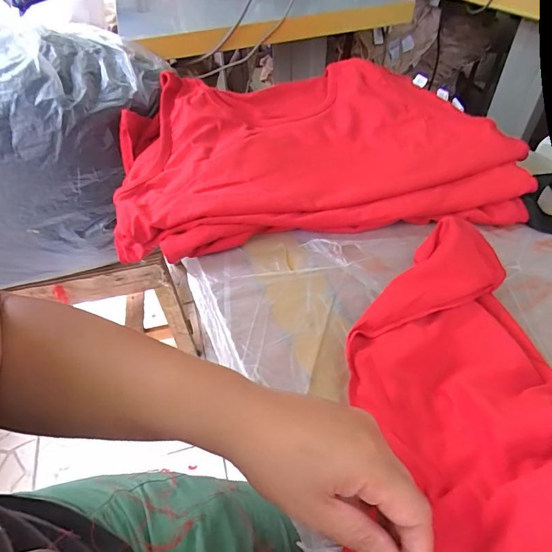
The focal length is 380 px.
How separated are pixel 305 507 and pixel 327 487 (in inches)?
0.71

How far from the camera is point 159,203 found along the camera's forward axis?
17.22 inches

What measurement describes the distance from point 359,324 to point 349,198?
18.6cm

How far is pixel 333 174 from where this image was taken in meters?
0.494

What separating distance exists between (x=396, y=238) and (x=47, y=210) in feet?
1.628

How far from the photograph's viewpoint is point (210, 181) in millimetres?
473

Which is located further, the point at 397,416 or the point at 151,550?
the point at 151,550

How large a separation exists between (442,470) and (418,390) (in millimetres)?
58

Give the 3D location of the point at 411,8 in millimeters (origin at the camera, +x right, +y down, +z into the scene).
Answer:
(252, -499, 713)

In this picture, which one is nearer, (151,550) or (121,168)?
(151,550)

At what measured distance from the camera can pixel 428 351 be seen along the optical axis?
0.318m

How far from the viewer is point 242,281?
40.5cm

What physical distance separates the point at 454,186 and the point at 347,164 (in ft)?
0.446

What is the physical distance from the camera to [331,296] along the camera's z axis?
390mm

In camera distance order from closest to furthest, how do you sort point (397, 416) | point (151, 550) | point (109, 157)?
1. point (397, 416)
2. point (151, 550)
3. point (109, 157)

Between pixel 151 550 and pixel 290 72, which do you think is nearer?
pixel 151 550

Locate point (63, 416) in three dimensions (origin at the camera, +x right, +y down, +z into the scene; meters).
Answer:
(-0.134, 0.089, 0.242)

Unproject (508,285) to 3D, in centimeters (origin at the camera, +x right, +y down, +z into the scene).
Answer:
(23.8, 0.9, 39.3)

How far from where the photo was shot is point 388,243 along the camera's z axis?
0.444m

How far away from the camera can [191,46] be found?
639mm

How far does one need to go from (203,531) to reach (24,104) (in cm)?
53.9

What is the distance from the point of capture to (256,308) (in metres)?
0.381

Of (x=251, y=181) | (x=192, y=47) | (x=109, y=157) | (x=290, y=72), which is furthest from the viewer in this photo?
(x=290, y=72)
